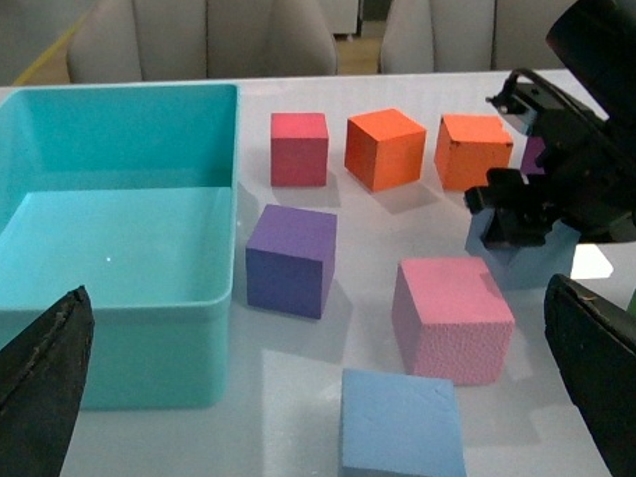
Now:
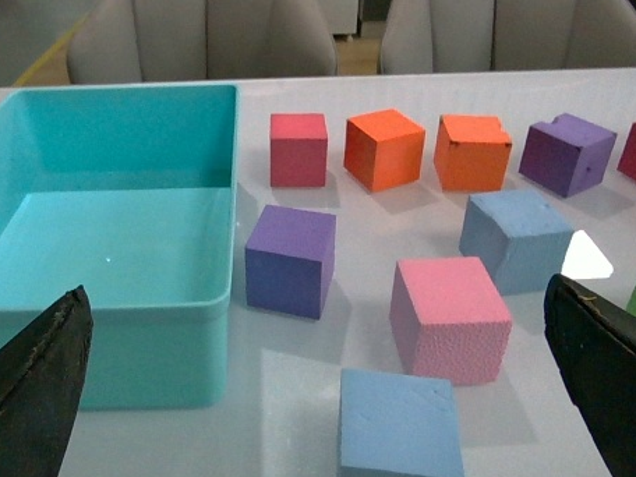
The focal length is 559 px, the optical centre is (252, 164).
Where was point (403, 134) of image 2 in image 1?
[404, 134]
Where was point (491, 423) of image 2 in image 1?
[493, 423]
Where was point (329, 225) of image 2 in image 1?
[330, 224]
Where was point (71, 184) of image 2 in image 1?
[72, 184]
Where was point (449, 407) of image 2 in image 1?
[451, 408]
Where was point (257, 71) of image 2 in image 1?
[257, 71]
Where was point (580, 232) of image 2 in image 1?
hidden
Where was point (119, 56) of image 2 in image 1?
[119, 55]
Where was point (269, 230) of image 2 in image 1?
[270, 230]
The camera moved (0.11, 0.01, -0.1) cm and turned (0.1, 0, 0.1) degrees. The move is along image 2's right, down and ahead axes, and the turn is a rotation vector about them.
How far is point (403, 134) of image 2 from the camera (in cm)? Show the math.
Same point in image 1: (404, 134)
Lens distortion: small
Corrected for the turn = (404, 134) rotated by (-0.1, 0, -0.1) degrees = (404, 135)
Parallax in x = 404 - 403 = 1 px, too small to triangulate
Depth ≈ 55.9 cm
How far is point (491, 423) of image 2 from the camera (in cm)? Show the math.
Same point in image 1: (493, 423)
Lens distortion: small
Corrected for the turn = (493, 423) rotated by (-0.1, 0, -0.1) degrees = (494, 424)
Parallax in x = 494 - 491 = 3 px, too small to triangulate
Depth ≈ 35.1 cm
